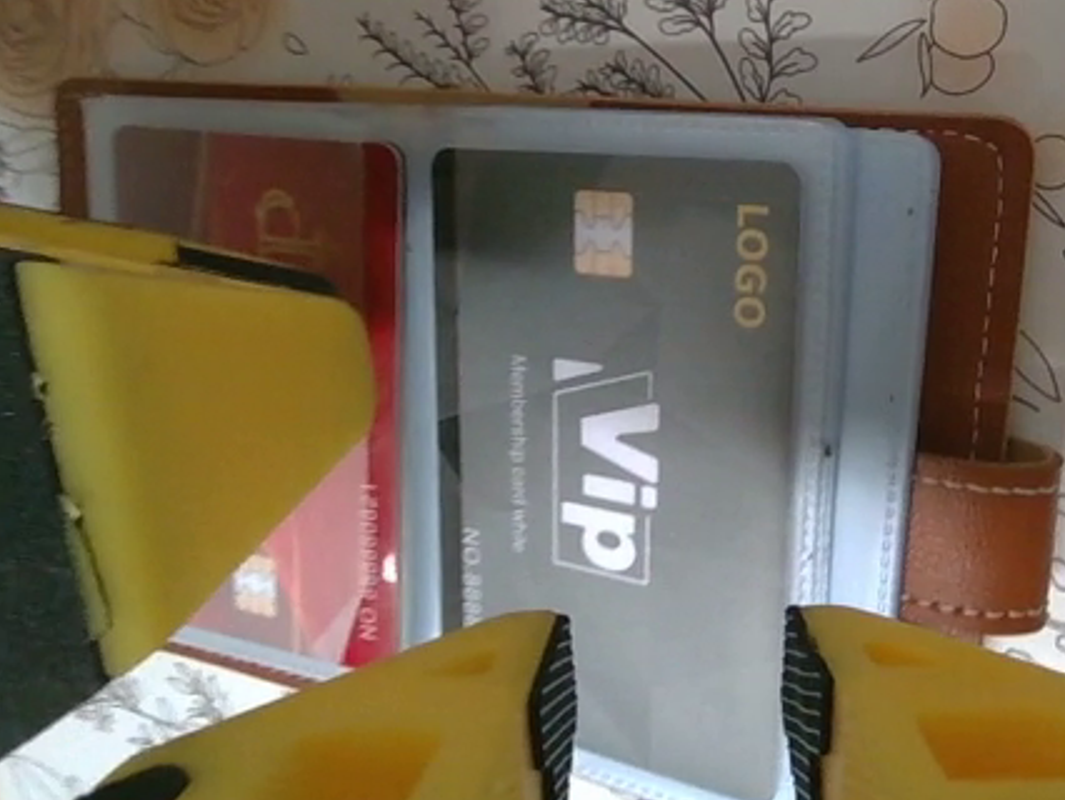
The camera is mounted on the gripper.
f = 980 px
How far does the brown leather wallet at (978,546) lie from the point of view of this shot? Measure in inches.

Approximately 4.6 in

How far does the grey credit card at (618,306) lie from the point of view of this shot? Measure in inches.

Approximately 5.1 in

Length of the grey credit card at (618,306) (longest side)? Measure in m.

Approximately 0.087 m

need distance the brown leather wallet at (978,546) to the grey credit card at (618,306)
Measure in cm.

Approximately 5.4 cm

